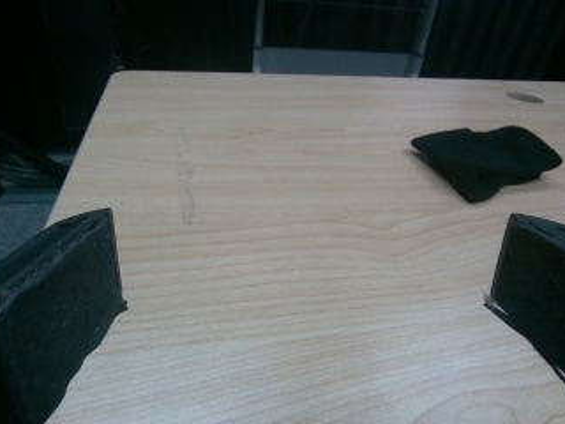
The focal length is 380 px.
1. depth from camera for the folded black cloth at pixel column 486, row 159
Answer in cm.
29.8 cm.
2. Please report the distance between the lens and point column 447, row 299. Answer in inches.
7.7 in.
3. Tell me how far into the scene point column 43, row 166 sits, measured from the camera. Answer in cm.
108.5 cm.
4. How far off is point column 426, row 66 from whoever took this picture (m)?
1.791 m.
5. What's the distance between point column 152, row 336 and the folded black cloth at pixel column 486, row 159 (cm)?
26.9 cm.
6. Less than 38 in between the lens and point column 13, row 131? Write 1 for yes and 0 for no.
0
